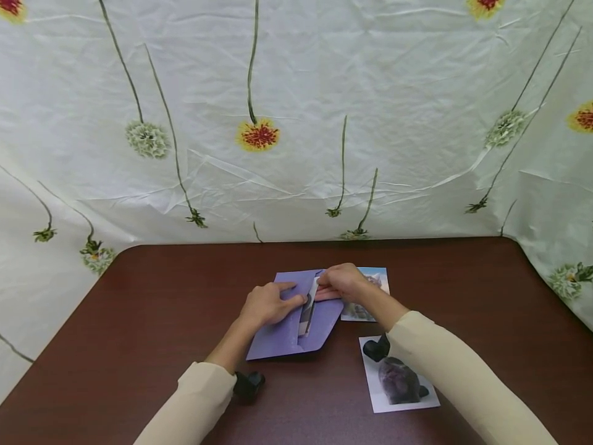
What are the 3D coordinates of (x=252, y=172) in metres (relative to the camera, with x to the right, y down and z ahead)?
(-0.082, -0.106, 0.579)

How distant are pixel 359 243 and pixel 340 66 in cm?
50.0

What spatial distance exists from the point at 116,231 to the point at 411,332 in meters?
0.67

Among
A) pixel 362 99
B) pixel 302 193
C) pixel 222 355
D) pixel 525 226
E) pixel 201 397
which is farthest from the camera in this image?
pixel 525 226

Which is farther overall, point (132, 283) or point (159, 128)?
point (132, 283)

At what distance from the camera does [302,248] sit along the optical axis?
2.618 ft

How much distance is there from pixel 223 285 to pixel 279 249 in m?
0.17

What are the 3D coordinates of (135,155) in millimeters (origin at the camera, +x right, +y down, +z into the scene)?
(-296, -139, 593)

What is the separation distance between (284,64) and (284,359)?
532 mm

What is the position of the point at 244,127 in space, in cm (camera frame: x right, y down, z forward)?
(-8.7, -17.8, 51.6)

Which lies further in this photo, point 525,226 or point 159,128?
point 525,226

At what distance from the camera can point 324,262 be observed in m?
0.77

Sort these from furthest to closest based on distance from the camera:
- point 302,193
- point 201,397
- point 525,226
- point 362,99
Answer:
point 525,226
point 302,193
point 362,99
point 201,397

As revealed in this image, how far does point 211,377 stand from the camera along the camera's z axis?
385mm

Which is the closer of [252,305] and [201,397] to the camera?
[201,397]

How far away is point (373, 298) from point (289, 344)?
0.16 m

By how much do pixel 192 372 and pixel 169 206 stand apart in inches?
15.41

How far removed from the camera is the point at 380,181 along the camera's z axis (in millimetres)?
567

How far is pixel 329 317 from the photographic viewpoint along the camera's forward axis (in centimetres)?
53.1

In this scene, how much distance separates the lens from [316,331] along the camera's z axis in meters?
0.51

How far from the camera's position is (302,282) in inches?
24.92

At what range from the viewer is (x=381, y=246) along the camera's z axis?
785 millimetres

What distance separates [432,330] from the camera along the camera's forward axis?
38.1 centimetres
